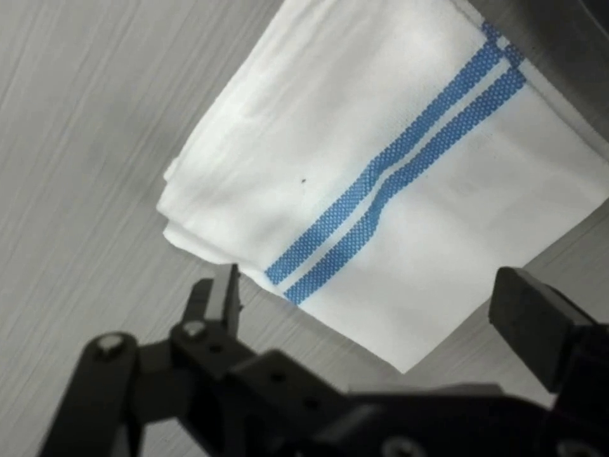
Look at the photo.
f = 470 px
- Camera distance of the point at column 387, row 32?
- 189 millimetres
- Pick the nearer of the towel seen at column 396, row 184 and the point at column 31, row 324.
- the towel seen at column 396, row 184
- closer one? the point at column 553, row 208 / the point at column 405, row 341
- the point at column 553, row 208
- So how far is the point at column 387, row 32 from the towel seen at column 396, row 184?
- 64 millimetres
